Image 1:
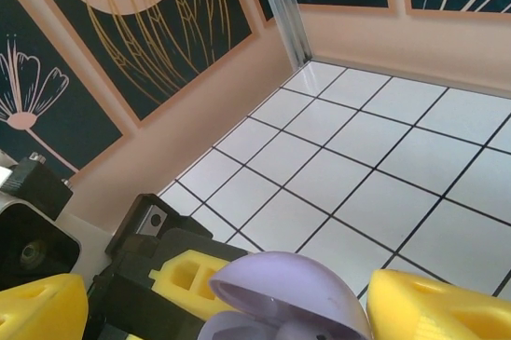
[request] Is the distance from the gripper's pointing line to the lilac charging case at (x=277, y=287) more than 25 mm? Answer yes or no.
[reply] no
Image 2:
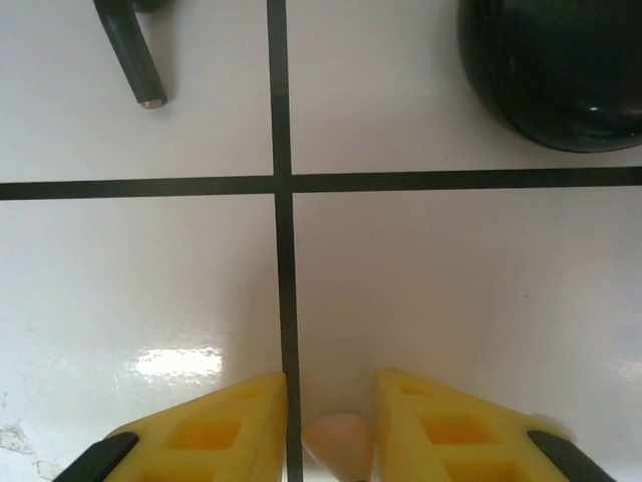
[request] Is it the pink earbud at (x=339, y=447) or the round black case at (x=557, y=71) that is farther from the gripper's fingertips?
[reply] the round black case
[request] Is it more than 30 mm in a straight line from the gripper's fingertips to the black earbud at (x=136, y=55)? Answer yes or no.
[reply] yes
